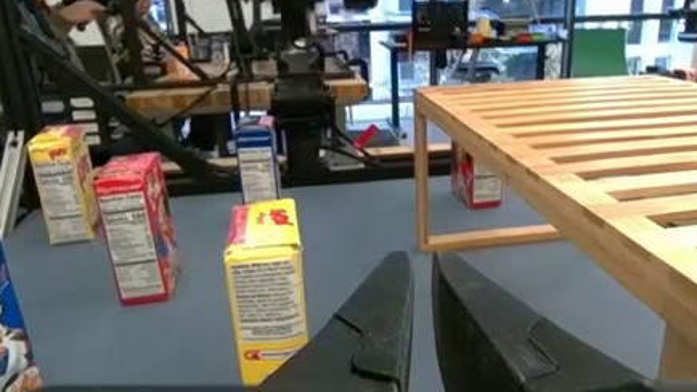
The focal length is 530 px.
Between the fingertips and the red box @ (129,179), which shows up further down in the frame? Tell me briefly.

In the frame, the fingertips appear further down.

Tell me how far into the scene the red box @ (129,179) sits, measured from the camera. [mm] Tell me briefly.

435 mm or so.

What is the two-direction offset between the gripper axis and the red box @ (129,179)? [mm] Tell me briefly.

Shift 220 mm to the left and 85 mm down.

